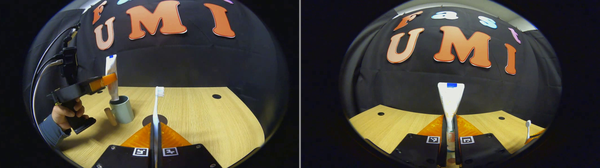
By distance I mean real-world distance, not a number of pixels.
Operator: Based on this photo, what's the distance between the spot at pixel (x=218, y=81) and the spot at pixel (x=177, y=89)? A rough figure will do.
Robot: 29 cm
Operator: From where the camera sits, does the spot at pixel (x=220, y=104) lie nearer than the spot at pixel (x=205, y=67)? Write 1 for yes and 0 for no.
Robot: 1
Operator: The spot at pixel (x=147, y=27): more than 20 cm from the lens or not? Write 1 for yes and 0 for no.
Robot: 1
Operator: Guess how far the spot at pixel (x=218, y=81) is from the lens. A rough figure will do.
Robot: 46 cm
